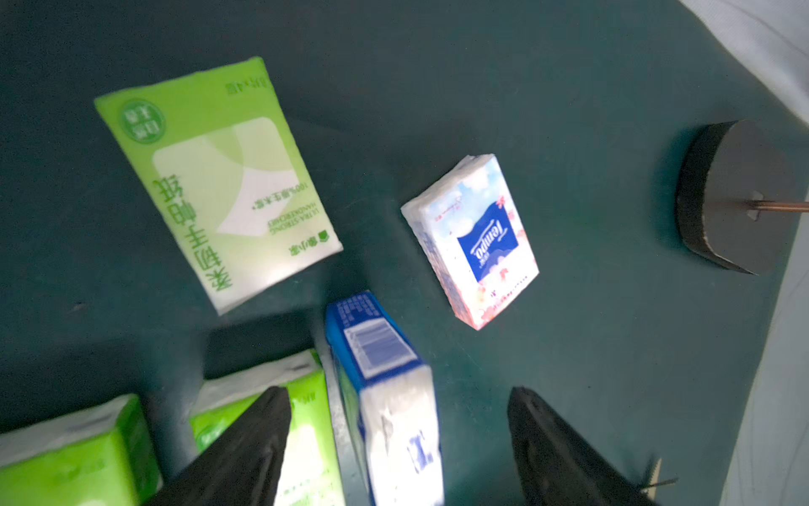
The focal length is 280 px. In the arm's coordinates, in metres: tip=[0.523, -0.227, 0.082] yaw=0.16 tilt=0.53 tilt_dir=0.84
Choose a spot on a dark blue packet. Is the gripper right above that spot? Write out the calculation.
Dark blue packet: pixel (372, 345)
Where the gripper would land: (401, 406)
Gap right in the picture ≈ -0.006 m
Gap up in the picture ≈ 0.017 m
Picture right, in the arm's axes = (cos(yaw), sin(yaw)) = (cos(0.16), sin(0.16)) = (0.987, 0.159)
Picture up, in the arm's axes = (-sin(yaw), cos(yaw)) = (-0.159, 0.987)
Move = gap right · picture right + gap up · picture up = -0.006 · (0.987, 0.159) + 0.017 · (-0.159, 0.987) = (-0.009, 0.016) m
New position = tip + move = (0.523, -0.227) + (-0.009, 0.016) = (0.514, -0.211) m
Distance to move = √((-0.009)² + 0.016²) = 0.018 m
Lined up (within 0.02 m)? 0.018 < 0.02, so yes
